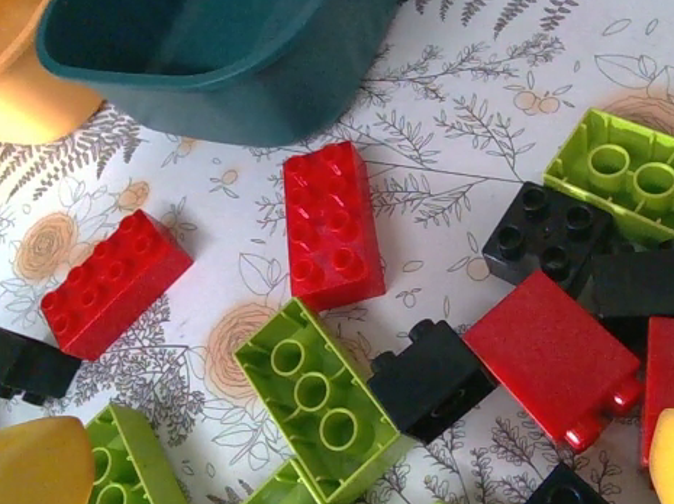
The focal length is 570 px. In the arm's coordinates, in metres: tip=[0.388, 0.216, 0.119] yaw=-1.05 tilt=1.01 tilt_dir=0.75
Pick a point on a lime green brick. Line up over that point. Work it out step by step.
Lime green brick: at (666, 187)
Where the gripper would land: (483, 495)
Gap right in the image ~ 0.074 m
Gap up in the image ~ 0.088 m
Image right, in the arm's axes = (cos(yaw), sin(yaw)) = (cos(-1.05), sin(-1.05)) = (0.498, -0.867)
Image up, in the arm's axes = (-sin(yaw), cos(yaw)) = (0.867, 0.498)
Move = gap right * image right + gap up * image up = 0.074 * (0.498, -0.867) + 0.088 * (0.867, 0.498) = (0.113, -0.020) m
Target = tip + move = (0.388, 0.216) + (0.113, -0.020) = (0.501, 0.196) m
Length of the move = sqrt(0.113**2 + (-0.020)**2) = 0.115 m
Lined up to begin with (within 0.02 m)? 0.115 >= 0.02, so no
